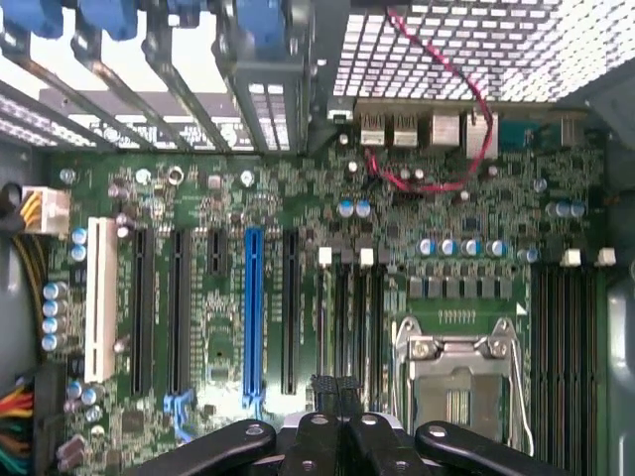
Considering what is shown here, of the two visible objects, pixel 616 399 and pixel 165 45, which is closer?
pixel 165 45

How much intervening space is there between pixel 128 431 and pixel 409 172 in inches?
8.43

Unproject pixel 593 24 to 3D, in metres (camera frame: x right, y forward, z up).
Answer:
(0.090, 0.126, 0.071)

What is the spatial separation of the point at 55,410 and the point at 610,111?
1.030 feet

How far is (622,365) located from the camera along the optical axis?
0.223 metres

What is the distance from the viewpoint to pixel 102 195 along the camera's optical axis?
220mm

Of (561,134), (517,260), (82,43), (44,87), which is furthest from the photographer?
(517,260)

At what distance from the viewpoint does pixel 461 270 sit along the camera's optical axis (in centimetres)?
22.6

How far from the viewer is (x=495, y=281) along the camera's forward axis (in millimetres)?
225

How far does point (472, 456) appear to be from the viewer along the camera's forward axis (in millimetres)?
84

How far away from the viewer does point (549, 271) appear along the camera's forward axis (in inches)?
8.87

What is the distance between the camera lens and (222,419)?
0.718 ft

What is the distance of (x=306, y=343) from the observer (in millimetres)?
222

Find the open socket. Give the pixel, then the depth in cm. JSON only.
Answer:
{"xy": [457, 383], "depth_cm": 22.2}

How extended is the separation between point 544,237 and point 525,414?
0.104 metres

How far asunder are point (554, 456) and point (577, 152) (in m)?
0.181

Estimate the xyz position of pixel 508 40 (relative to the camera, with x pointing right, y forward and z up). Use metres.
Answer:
(0.068, 0.136, 0.071)

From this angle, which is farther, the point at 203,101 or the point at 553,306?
the point at 553,306
